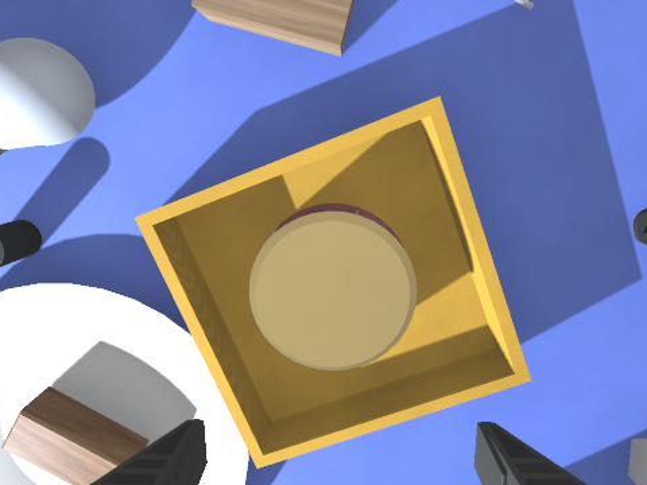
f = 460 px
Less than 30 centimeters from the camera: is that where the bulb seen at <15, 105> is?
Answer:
yes
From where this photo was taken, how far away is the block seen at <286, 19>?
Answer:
around 20.6 centimeters
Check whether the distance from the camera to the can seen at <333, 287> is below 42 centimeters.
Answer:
yes
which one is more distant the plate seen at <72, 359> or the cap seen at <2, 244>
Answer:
the plate
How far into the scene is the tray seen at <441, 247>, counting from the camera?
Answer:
around 25.5 centimeters
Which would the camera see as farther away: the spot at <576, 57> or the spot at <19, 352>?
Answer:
the spot at <19, 352>
